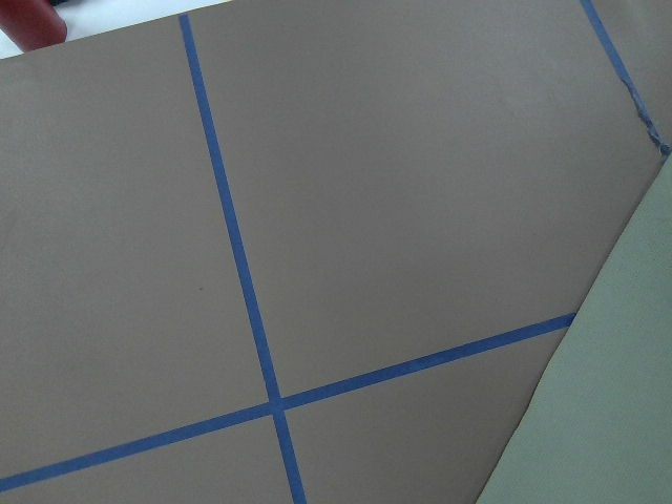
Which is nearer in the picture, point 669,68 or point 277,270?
point 277,270

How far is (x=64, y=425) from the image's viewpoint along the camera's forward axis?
0.40 meters

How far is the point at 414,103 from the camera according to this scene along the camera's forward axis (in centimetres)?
46.8

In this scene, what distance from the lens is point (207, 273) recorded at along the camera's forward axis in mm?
429

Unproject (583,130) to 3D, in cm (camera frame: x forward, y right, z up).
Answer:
(45.9, 23.2, 11.7)

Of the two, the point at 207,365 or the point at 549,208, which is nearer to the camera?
the point at 207,365

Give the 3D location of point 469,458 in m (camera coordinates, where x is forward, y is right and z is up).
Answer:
(0.390, 0.106, -0.162)

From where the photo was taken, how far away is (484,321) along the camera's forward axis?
416 mm

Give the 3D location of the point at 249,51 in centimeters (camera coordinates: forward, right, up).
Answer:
(48.4, -8.6, 20.1)

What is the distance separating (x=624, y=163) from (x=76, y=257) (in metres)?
0.51

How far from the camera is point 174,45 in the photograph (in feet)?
1.60

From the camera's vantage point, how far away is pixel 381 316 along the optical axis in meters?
0.42

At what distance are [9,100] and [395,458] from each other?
0.49m

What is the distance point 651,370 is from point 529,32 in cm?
33.6

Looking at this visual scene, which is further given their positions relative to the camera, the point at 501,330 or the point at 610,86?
the point at 610,86

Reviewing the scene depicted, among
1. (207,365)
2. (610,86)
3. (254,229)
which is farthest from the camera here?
(610,86)

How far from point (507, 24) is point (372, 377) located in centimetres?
37.1

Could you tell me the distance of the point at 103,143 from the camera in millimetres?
461

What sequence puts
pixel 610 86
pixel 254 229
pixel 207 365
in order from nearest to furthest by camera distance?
pixel 207 365 → pixel 254 229 → pixel 610 86

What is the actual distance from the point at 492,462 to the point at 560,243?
19.6cm

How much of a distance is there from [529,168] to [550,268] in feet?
0.31

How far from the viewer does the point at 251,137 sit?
1.513 ft

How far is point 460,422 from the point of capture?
15.60 inches
